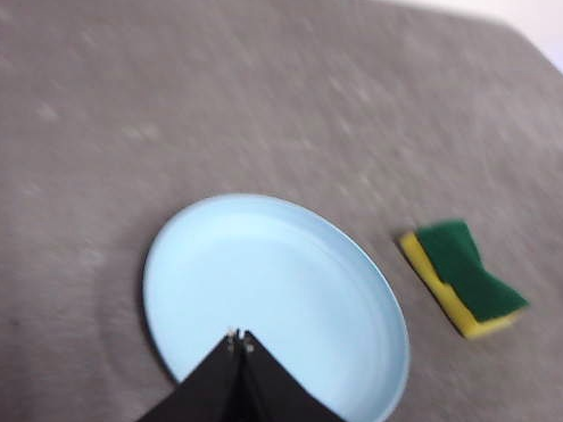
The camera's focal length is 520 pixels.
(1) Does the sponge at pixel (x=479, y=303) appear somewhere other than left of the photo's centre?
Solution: yes
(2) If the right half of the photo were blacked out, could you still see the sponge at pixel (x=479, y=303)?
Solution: no
